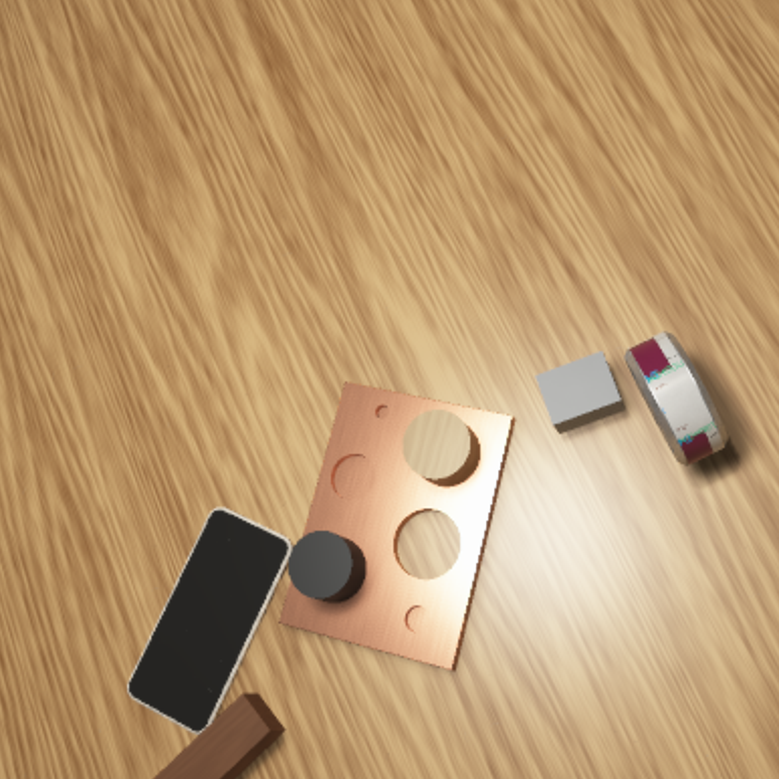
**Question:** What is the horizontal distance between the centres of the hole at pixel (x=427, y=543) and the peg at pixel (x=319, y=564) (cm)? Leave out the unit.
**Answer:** 7

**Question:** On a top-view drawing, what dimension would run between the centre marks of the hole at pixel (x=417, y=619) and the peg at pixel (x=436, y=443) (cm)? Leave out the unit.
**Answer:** 12

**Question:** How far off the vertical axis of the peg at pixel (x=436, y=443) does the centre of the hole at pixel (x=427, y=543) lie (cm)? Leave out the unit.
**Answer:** 6

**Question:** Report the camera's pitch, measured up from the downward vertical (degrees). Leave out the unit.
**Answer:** 21

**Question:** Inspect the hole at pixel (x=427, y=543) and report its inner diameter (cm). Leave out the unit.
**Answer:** 5

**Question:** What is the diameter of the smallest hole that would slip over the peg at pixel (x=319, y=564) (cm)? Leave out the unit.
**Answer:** 5

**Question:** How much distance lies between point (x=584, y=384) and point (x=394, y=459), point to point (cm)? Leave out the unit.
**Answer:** 15

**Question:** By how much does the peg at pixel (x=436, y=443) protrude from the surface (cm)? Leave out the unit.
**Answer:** 3

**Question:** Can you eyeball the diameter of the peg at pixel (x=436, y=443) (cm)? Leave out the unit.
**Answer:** 5

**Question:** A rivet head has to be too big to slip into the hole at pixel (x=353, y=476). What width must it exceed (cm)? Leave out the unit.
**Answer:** 3

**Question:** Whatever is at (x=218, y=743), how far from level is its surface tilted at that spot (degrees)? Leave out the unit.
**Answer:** 0

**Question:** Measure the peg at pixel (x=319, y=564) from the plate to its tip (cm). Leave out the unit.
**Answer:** 3

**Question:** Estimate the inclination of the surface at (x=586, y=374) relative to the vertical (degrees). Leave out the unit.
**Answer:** 90

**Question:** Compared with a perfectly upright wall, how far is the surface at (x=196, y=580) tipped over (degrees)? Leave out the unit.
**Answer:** 90

